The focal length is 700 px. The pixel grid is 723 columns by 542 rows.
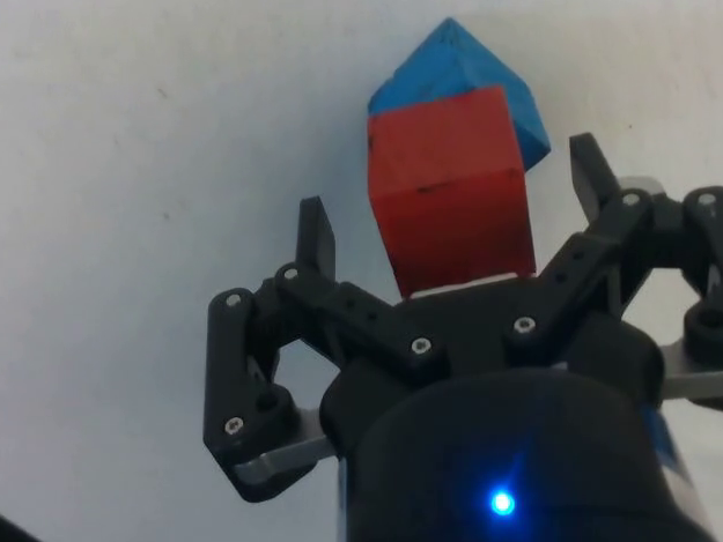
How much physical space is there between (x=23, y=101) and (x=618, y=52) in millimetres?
253

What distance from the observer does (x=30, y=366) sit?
43.5cm

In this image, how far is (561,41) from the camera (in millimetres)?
290

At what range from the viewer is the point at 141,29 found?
0.286 meters

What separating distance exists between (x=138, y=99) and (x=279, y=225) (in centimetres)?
9.0

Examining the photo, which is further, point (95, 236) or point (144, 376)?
point (144, 376)

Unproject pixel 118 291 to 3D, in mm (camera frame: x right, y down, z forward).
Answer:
(-134, 12, 389)

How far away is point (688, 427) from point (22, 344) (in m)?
0.432

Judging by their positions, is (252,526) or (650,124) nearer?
(650,124)

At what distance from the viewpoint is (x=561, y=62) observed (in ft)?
0.971

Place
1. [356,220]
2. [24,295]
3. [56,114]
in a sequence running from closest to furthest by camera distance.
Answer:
[56,114]
[356,220]
[24,295]

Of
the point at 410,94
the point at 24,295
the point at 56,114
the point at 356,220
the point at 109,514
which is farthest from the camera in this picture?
the point at 109,514

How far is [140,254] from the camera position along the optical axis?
0.370 meters

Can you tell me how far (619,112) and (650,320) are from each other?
14.6 centimetres

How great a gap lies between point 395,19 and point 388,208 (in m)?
0.100

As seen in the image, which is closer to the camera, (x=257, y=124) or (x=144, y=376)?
(x=257, y=124)

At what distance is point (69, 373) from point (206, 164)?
0.625 ft

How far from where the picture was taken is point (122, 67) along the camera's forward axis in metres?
0.297

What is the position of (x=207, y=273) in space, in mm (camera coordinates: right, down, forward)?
(-83, 1, 379)

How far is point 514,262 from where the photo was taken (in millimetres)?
238

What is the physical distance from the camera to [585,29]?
28.6 cm

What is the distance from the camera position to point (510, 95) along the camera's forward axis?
271 mm

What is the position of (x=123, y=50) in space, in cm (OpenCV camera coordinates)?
(-9.8, -9.1, 29.2)
